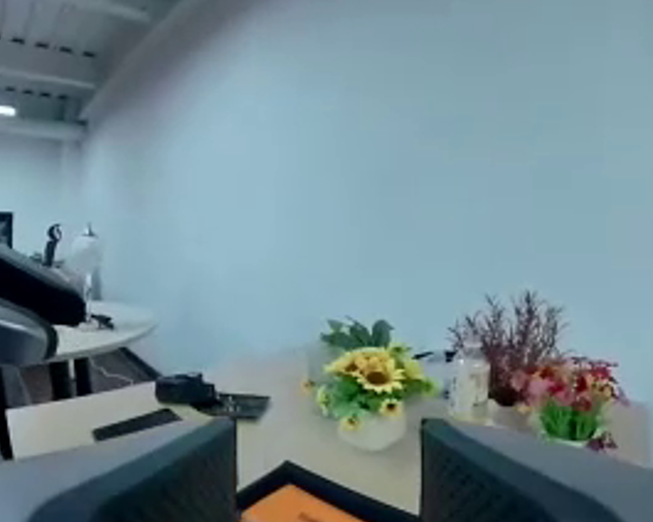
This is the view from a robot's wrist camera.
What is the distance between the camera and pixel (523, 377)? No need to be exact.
Roughly 53 centimeters.
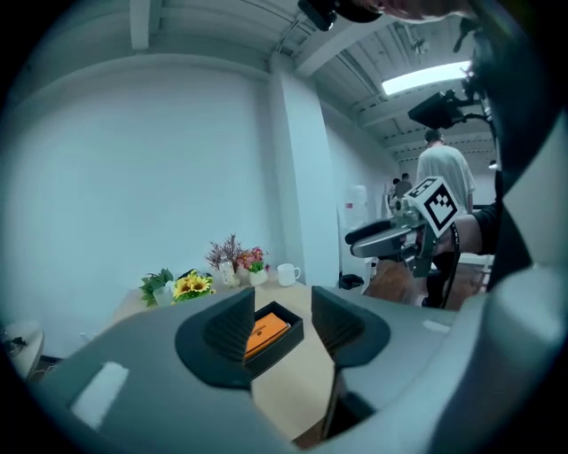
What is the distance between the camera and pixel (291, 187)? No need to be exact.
Roughly 107 centimeters.
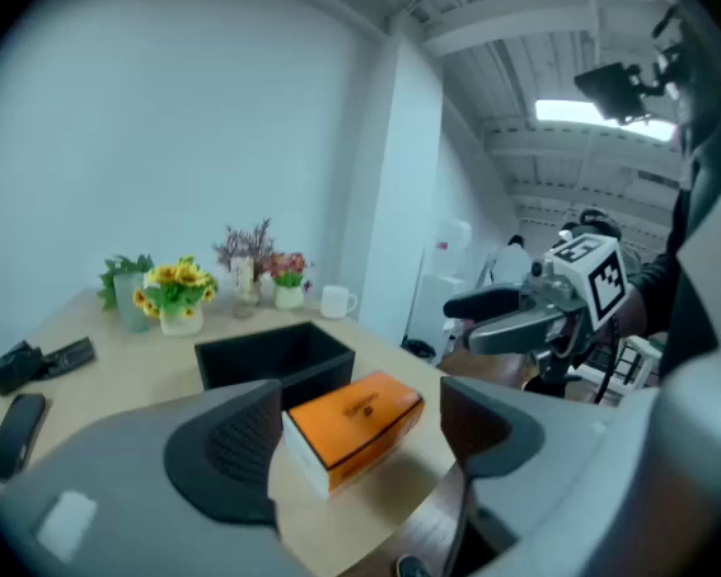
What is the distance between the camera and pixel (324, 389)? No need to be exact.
Roughly 26 centimeters.
